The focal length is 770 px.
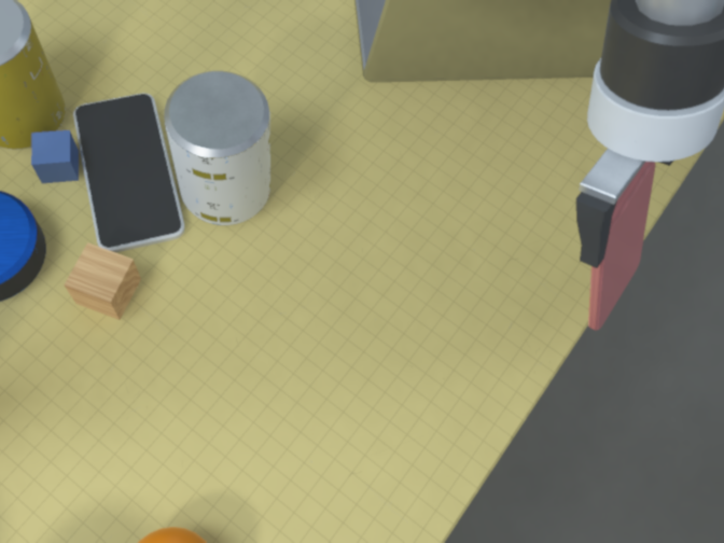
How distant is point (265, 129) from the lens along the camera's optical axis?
53.6cm

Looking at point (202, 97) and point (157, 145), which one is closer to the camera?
point (202, 97)

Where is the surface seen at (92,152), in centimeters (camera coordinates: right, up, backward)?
(-22.3, 9.9, -62.6)

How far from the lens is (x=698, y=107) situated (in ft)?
1.312

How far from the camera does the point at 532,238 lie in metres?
0.644

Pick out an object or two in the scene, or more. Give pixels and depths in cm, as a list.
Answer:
- cube (55,156): 59.6 cm
- phone (127,172): 62.1 cm

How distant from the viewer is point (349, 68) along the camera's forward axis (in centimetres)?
69.7

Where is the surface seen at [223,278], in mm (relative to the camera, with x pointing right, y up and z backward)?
(-109, -6, -601)

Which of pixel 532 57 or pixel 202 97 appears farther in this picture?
pixel 532 57

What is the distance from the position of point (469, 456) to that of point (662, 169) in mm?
314

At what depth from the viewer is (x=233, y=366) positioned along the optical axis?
1.881ft

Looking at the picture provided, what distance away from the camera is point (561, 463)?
1.244m

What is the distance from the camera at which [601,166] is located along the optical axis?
424mm

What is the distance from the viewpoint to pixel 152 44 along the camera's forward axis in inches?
27.00

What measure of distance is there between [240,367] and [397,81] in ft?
0.976

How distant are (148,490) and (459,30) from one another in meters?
0.415

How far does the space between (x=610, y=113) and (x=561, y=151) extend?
272 mm
